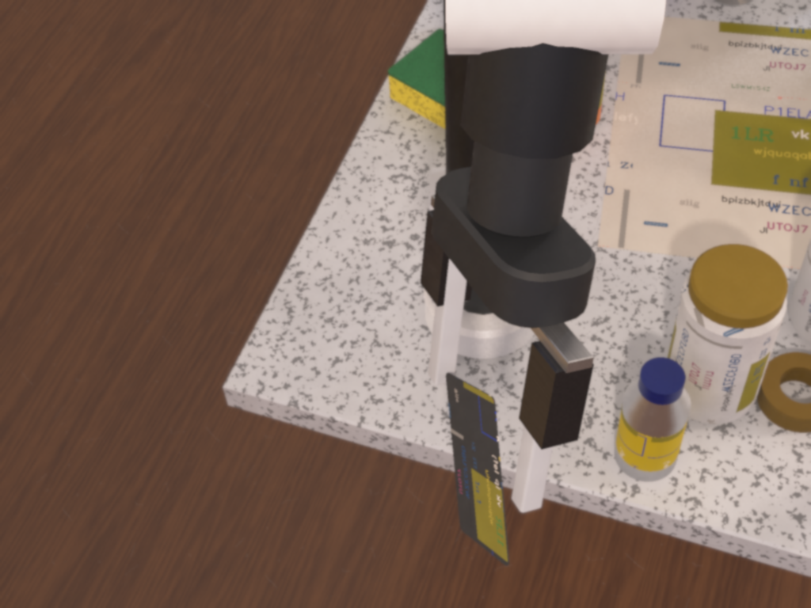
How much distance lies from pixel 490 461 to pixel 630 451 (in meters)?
0.302

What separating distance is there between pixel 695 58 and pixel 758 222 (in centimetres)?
20.4

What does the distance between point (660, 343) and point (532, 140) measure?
0.521 meters

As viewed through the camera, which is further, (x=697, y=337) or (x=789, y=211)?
(x=789, y=211)

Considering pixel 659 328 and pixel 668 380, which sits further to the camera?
pixel 659 328

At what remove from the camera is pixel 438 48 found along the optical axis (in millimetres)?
1124

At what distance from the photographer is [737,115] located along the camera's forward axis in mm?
1104

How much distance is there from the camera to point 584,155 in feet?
3.553

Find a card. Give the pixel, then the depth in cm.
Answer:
(477, 466), 60.3 cm

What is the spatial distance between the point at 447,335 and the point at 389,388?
13.62 inches

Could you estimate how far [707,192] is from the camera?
1050 millimetres

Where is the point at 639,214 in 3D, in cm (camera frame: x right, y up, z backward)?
(19.8, 7.6, -103.9)

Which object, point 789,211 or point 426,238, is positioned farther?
point 789,211

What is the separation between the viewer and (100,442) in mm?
1638

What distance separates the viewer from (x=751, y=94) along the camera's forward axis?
1.119 metres

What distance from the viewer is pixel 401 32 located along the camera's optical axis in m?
2.106

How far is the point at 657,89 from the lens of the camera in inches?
44.42

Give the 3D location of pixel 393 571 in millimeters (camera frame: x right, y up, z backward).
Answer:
(-15, -328, -1509)
